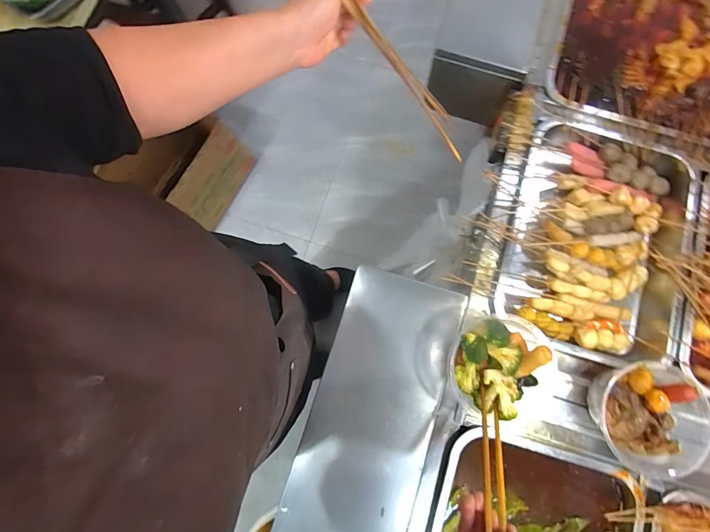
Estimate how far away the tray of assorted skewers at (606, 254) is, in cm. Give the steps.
Endpoints: (615, 137), (578, 348)
True size ≈ 37.6 cm
Apparent size = √((615 - 578)² + (348 - 137)²) = 214 px
Focal length ≈ 380 px
Distance = focal length × true size / apparent size = 380 × 37.6 / 214 = 66.8 cm
